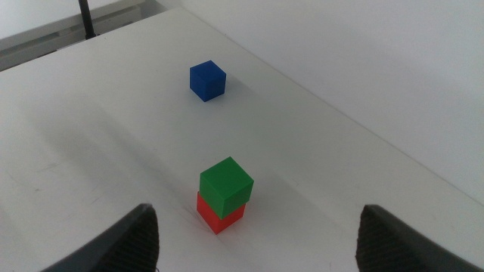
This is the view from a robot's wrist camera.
Q1. With focus locked on the green cube at x=225, y=181, does the blue cube at x=207, y=75 sit behind the focus or in front of the focus?
(A) in front of the focus
(B) behind the focus
A1. B

Q2. Applying a synthetic depth-of-field filter focused right near the lens, which would lose less detail, the green cube at x=225, y=181 or the blue cube at x=207, y=75?
(A) the green cube
(B) the blue cube
A2. A

